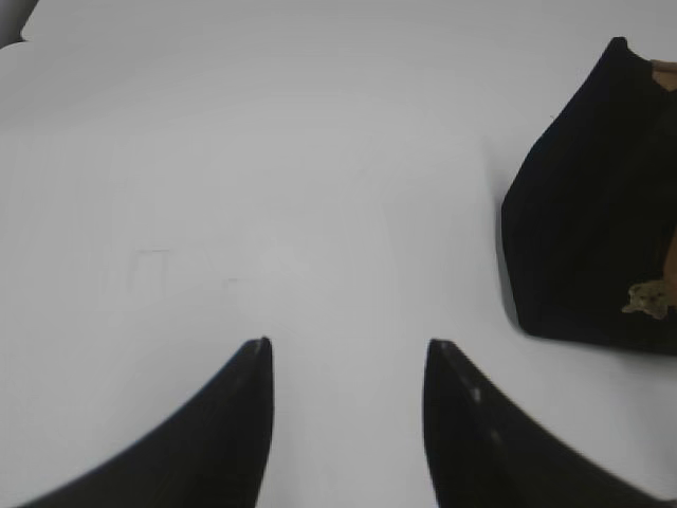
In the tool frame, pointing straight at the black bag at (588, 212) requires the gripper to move down.
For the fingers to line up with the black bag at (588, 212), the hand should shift 16.4cm right.
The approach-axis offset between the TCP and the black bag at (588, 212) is 23.8cm.
